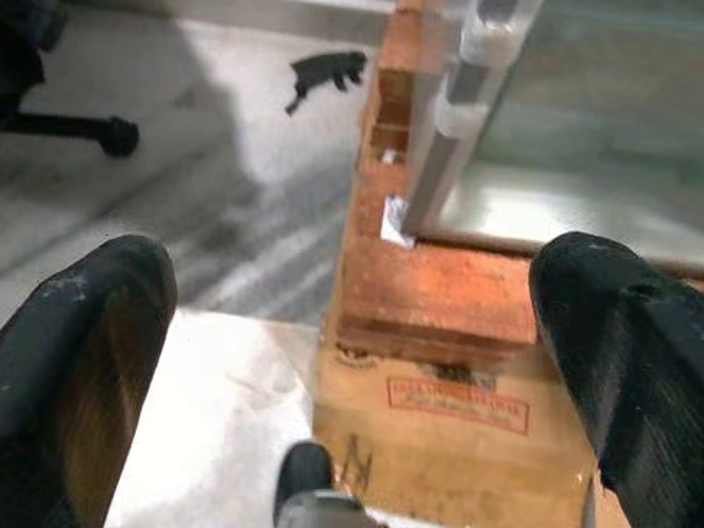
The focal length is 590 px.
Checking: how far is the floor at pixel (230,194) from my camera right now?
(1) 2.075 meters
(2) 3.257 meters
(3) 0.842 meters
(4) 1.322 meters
(3)
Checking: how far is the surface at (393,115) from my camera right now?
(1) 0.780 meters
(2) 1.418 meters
(1)
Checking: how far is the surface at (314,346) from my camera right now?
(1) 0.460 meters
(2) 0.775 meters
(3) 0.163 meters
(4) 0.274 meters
(2)
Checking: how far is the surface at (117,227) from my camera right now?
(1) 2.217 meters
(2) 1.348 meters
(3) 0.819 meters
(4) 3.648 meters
(3)
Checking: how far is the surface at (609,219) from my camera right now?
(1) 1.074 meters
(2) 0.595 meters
(2)
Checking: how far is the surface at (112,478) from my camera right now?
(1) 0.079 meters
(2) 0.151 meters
(1)
